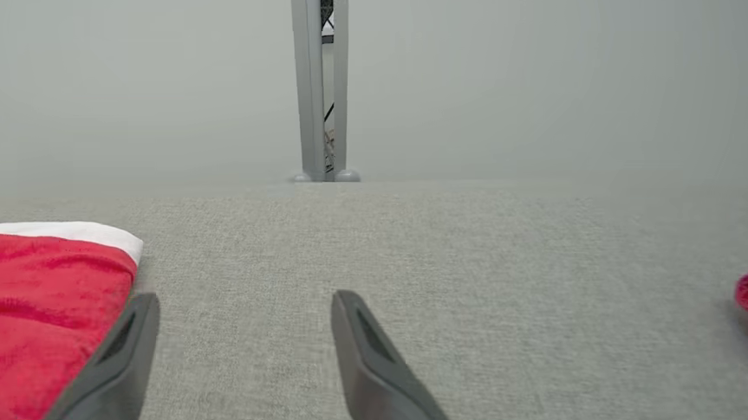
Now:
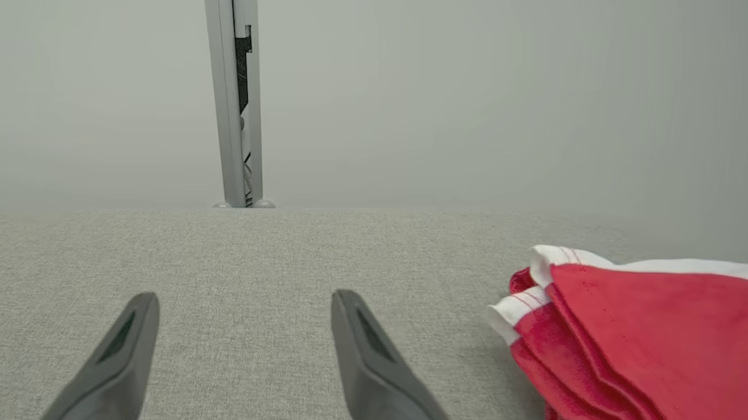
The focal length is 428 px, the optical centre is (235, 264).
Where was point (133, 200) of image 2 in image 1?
[203, 174]
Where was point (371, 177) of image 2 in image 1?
[478, 141]
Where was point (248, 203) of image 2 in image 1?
[329, 173]
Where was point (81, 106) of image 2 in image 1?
[149, 73]
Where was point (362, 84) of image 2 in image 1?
[474, 29]
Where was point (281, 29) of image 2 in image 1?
out of view
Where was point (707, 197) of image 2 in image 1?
out of view
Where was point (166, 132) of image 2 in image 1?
[240, 97]
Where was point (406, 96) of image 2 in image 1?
[528, 42]
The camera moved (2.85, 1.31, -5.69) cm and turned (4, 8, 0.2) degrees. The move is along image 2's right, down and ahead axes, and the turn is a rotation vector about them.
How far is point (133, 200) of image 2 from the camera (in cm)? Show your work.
In image 1: (203, 174)
Lens distortion: small
Without the rotation = (203, 174) rotated by (-4, -8, -0.2) degrees = (142, 204)
Parallax in x = 142 - 133 = 9 px, too small to triangulate
Depth ~ 75.4 cm
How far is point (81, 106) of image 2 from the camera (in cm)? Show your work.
In image 1: (149, 73)
Lens distortion: small
Without the rotation = (149, 73) rotated by (-4, -8, -0.2) degrees = (87, 102)
Parallax in x = 87 - 81 = 6 px, too small to triangulate
Depth ~ 67.6 cm
